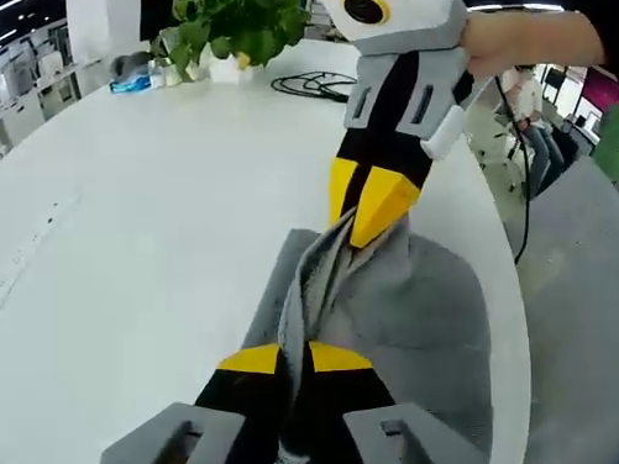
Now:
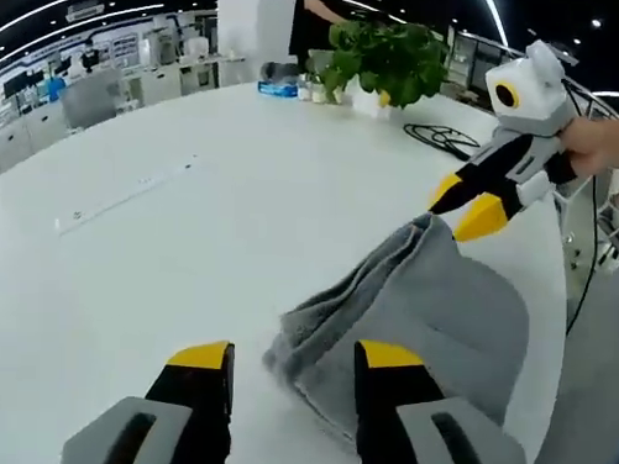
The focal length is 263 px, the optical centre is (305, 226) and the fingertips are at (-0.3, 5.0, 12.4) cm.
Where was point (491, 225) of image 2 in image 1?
[399, 206]
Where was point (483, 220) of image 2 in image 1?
[388, 206]
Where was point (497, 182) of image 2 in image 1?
[388, 144]
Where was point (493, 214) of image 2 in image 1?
[398, 193]
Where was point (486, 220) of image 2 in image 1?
[391, 204]
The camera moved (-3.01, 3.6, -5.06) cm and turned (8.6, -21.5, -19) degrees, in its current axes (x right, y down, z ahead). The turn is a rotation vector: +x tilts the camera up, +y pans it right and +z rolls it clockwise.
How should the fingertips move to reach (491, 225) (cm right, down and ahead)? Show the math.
Same point in image 1: (399, 206)
Lens distortion: significant, but it mostly cancels in the depth
With the camera's turn undone = (399, 206) rotated by (-8.6, 21.5, 19) degrees = (529, 305)
Disparity in y = 305 - 225 = 80 px
Pixels from centre = 305 - 226 = 79 px
Depth = (focal length * move down - pixels from centre * move ahead) / disparity = (263 * 3.6 - 79 * (-5.06)) / 80 = (946.8 - (-399.74)) / 80 = 1346.54 / 80 = 16.8 cm
Right of the camera ~ 14.5 cm
Down from the camera ~ -0.1 cm
Offset = (right, down, depth) - fingertips = (14.5, -0.1, 16.8) - (-0.3, 5.0, 12.4) = (14.8, -5.1, 4.4) cm
Between the fingers? no
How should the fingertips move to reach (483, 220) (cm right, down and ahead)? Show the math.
Same point in image 1: (388, 206)
Lens distortion: significant, but it mostly cancels in the depth
With the camera's turn undone = (388, 206) rotated by (-8.6, 21.5, 19) degrees = (513, 299)
Disparity in y = 299 - 220 = 79 px
Pixels from centre = 299 - 226 = 73 px
Depth = (focal length * move down - pixels from centre * move ahead) / disparity = (263 * 3.6 - 73 * (-5.06)) / 79 = (946.8 - (-369.38)) / 79 = 1316.18 / 79 = 16.7 cm
Right of the camera ~ 13.6 cm
Down from the camera ~ -0.4 cm
Offset = (right, down, depth) - fingertips = (13.6, -0.4, 16.7) - (-0.3, 5.0, 12.4) = (13.9, -5.4, 4.3) cm
Between the fingers? no
